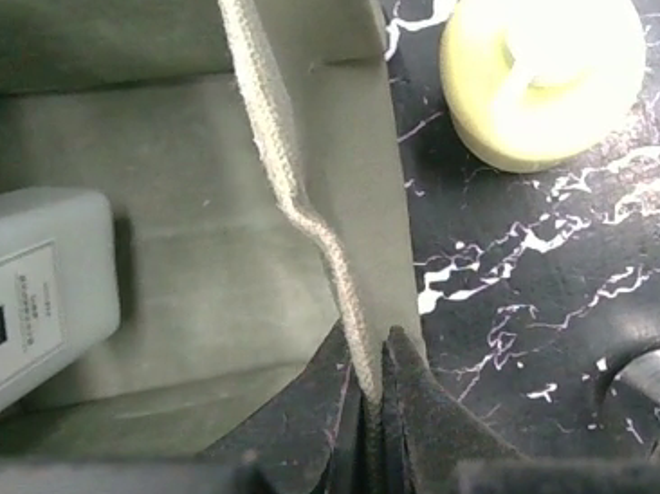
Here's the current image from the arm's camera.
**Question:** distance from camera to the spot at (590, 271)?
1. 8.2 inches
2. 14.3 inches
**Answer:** 2

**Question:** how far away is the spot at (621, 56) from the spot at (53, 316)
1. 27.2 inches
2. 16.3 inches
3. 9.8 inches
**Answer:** 3

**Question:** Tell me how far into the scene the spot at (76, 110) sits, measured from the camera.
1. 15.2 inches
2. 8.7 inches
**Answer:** 1

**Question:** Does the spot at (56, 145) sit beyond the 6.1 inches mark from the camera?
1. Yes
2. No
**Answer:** 1

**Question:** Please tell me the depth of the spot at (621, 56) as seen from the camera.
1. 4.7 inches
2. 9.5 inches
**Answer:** 2

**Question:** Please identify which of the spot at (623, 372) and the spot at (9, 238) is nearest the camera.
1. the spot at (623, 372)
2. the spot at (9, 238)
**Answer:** 2

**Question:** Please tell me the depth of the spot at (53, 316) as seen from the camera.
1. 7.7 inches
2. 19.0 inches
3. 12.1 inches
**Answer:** 3

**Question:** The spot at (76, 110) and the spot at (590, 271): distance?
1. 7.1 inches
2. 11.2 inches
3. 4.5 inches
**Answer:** 2

